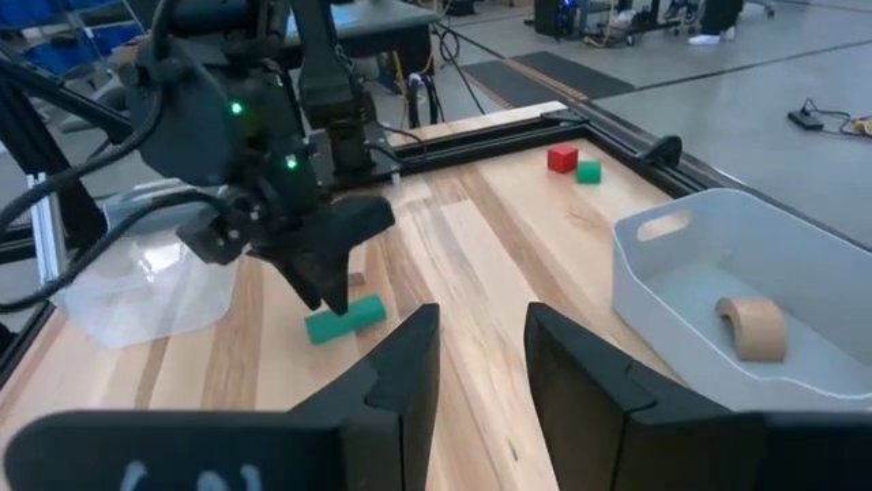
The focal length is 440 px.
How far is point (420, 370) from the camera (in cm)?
7.1
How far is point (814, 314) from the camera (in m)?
0.35
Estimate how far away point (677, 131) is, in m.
2.66
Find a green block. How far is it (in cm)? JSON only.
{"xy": [329, 326], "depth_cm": 40.4}
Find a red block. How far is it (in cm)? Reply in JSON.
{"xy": [562, 152], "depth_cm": 60.8}
